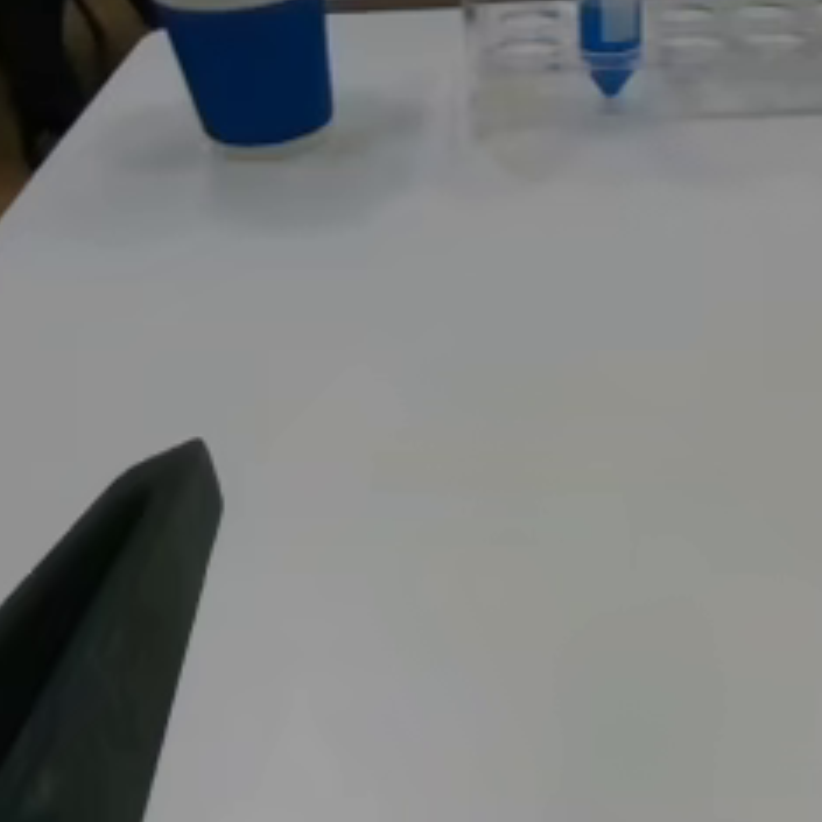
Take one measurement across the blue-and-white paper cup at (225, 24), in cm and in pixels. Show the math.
Physical size ≈ 6.4 cm
Edge pixels: (164, 29), (321, 18)
Apparent size = √((321 - 164)² + (29 - 18)²) = 157 px
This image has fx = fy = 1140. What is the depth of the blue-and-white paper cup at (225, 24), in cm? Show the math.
Depth = focal length × physical size / apparent size = 1140 × 6.4 / 157 = 46.5 cm
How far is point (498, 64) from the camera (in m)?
0.53
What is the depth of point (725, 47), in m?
0.52
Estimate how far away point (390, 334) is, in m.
0.40
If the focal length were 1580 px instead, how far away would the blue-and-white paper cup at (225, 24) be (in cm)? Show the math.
Depth = focal length × physical size / apparent size = 1580 × 6.4 / 157 = 64.4 cm
